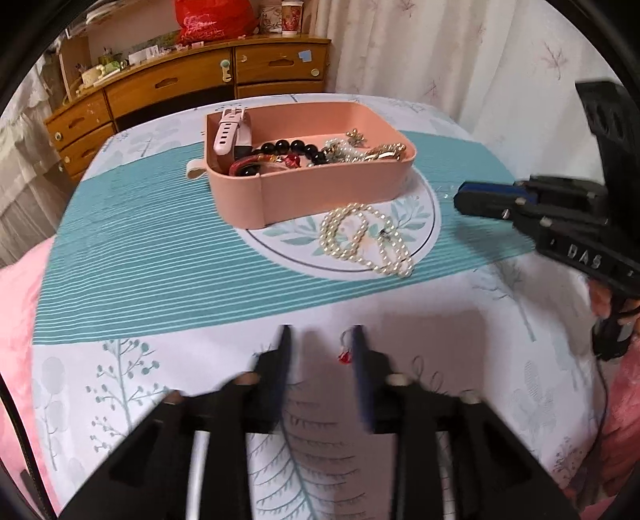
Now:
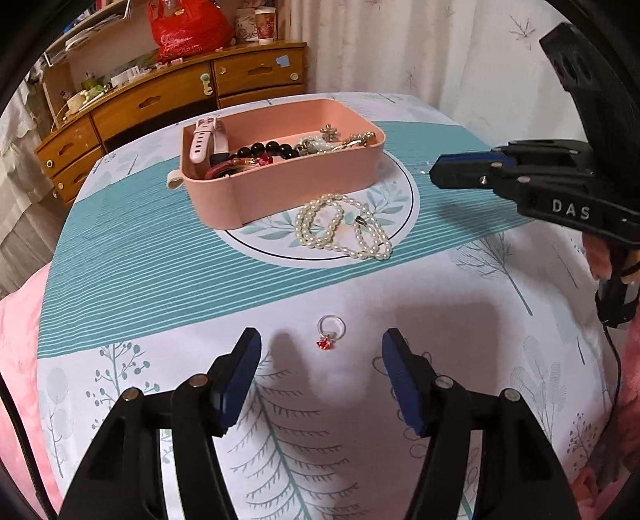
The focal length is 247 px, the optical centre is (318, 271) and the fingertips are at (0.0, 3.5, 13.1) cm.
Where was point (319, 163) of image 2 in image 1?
[350, 171]
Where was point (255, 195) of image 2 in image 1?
[281, 196]
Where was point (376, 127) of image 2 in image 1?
[406, 139]
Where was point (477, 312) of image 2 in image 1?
[486, 334]
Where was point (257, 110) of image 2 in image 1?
[284, 106]
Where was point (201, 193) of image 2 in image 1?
[226, 188]
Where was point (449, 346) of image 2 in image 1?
[457, 366]
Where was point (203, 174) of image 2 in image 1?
[227, 167]
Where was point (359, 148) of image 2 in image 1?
[390, 161]
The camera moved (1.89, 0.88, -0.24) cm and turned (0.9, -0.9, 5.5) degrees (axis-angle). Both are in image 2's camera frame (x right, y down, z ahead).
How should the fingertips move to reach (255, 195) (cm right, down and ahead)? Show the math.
Same point in image 1: (281, 196)
Lens distortion: too large to triangulate
Estimated depth ≈ 16.9 cm
Right of the camera ≈ -4.6 cm
Down from the camera ≈ -5.6 cm
Offset = (right, down, depth) - fingertips = (-4.6, -5.6, 16.9) - (0.0, 3.5, 13.1) = (-4.6, -9.1, 3.8) cm
Is that point where the fingertips would close? no
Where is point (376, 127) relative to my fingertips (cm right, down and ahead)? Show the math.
Same point in image 1: (406, 139)
Lens distortion: too large to triangulate
Estimated depth ≈ 19.8 cm
Right of the camera ≈ 5.4 cm
Down from the camera ≈ -13.5 cm
Offset = (right, down, depth) - fingertips = (5.4, -13.5, 19.8) - (0.0, 3.5, 13.1) = (5.4, -17.0, 6.7) cm
Is that point where the fingertips would close? no
